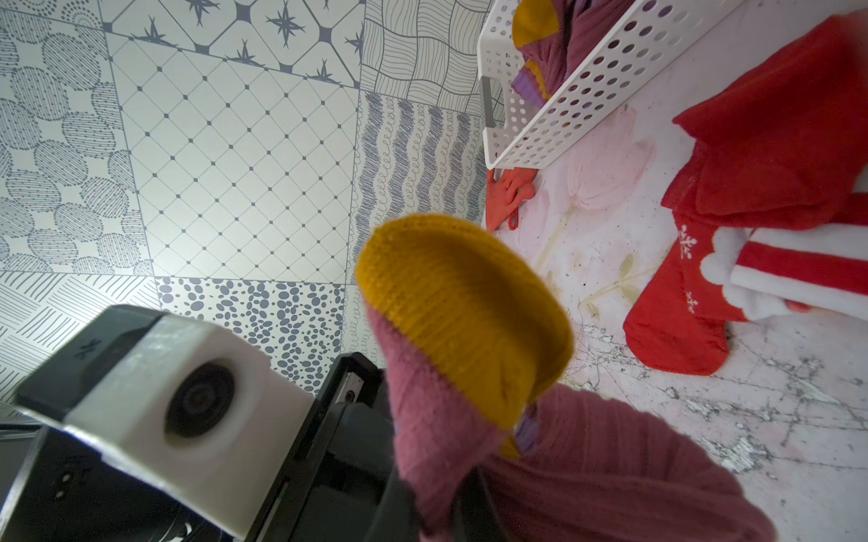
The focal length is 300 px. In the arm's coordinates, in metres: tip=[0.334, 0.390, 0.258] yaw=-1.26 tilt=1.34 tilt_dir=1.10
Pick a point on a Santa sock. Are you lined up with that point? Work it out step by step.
Santa sock: at (676, 341)
Where the gripper would land if lowered vertically: (431, 438)
Error right in the picture ≈ -0.077 m (measured parallel to the ground, though from here the point appears right of the landing spot)
Error up in the picture ≈ 0.039 m
Picture right, in the arm's axes = (cos(yaw), sin(yaw)) = (cos(-1.26), sin(-1.26)) = (0.306, -0.952)
Picture up, in the arm's axes = (-sin(yaw), cos(yaw)) = (0.952, 0.306)
Move = error right × picture right + error up × picture up = -0.077 × (0.306, -0.952) + 0.039 × (0.952, 0.306) = (0.014, 0.085) m
New position = tip + move = (0.334, 0.390) + (0.014, 0.085) = (0.348, 0.475) m
Length of the move = √(0.014² + 0.085²) = 0.086 m
Lined up (within 0.02 m)? 0.086 ≥ 0.02, so no
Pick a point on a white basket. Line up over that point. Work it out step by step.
White basket: at (658, 27)
Where the gripper would land if lowered vertically: (431, 438)
Error right in the picture ≈ -0.007 m (measured parallel to the ground, though from here the point appears right of the landing spot)
Error up in the picture ≈ 0.249 m
Picture right, in the arm's axes = (cos(yaw), sin(yaw)) = (cos(-1.26), sin(-1.26)) = (0.306, -0.952)
Picture up, in the arm's axes = (-sin(yaw), cos(yaw)) = (0.952, 0.306)
Move = error right × picture right + error up × picture up = -0.007 × (0.306, -0.952) + 0.249 × (0.952, 0.306) = (0.235, 0.083) m
New position = tip + move = (0.334, 0.390) + (0.235, 0.083) = (0.569, 0.473) m
Length of the move = √(0.235² + 0.083²) = 0.249 m
Lined up already (within 0.02 m)? 0.249 ≥ 0.02, so no
